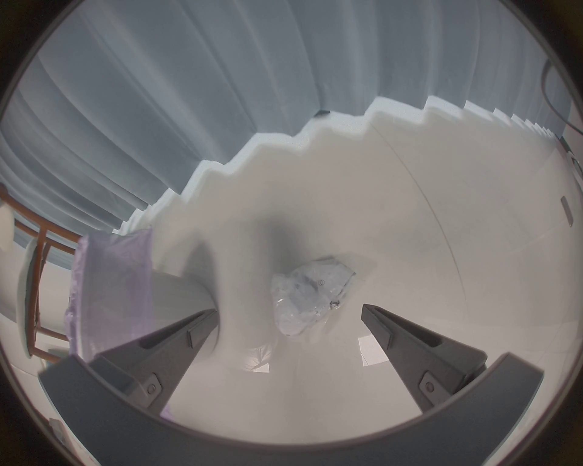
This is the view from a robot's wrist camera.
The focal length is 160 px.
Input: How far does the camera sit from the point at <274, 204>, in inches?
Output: 12.5 inches
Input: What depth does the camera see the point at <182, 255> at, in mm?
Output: 356 millimetres
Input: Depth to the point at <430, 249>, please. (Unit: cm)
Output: 19.3 centimetres
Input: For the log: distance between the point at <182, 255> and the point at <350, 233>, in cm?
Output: 39.9 centimetres
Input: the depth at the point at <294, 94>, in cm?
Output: 27.4 centimetres
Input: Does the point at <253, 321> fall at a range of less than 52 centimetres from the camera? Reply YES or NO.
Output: YES
